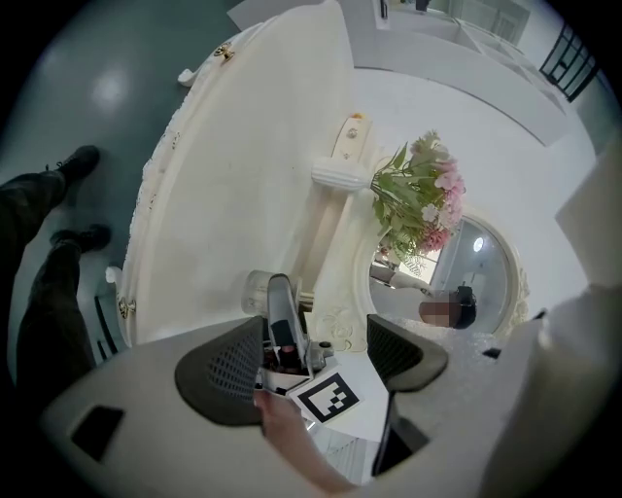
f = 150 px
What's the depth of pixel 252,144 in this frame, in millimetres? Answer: 142
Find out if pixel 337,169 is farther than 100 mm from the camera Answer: yes
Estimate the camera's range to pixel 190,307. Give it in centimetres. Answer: 13.6
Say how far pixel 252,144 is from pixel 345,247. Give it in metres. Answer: 0.336
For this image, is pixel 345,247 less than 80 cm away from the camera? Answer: yes
